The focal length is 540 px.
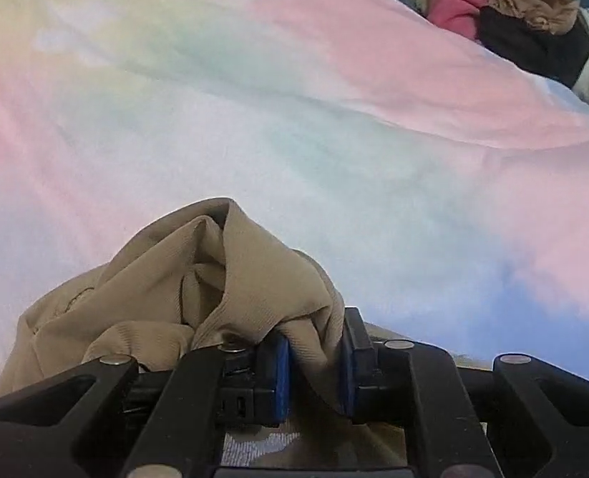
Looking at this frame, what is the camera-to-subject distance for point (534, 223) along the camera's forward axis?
326 millimetres

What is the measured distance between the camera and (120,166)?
0.22 m

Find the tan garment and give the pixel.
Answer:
(193, 291)

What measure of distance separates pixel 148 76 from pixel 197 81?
0.03 m

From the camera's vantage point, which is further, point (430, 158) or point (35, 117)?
point (430, 158)

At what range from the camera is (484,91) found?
447mm

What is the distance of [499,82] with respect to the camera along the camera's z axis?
0.48m

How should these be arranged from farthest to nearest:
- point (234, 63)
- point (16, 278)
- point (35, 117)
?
point (234, 63) → point (35, 117) → point (16, 278)

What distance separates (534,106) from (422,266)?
0.30 metres

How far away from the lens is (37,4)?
0.915 ft

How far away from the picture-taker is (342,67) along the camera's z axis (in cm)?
36.8

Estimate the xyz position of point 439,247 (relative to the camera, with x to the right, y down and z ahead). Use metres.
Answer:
(0.075, 0.005, 0.272)

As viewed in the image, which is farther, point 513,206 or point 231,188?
point 513,206

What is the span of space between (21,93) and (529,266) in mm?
290

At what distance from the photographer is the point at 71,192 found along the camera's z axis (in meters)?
0.20

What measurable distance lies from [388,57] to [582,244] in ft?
0.69

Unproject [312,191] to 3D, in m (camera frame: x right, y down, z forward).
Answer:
(0.009, -0.023, 0.259)

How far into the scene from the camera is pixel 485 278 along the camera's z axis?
0.27 metres
